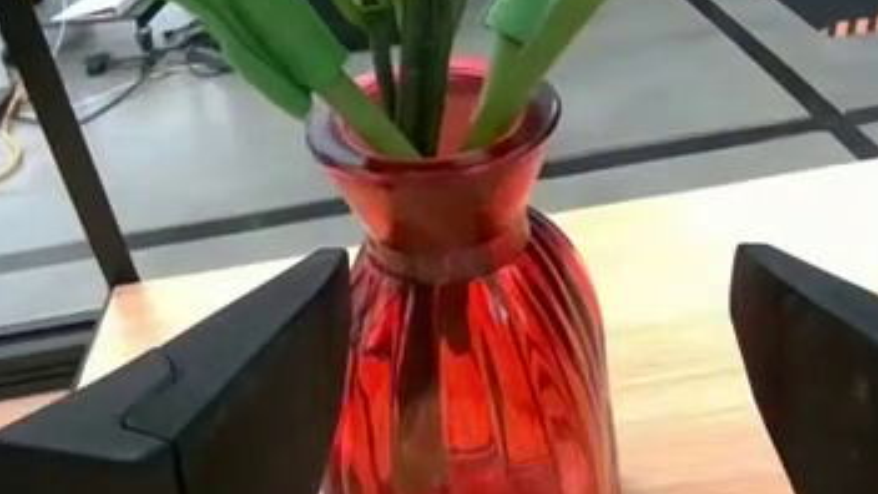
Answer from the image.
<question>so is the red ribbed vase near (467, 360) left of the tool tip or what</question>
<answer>yes</answer>
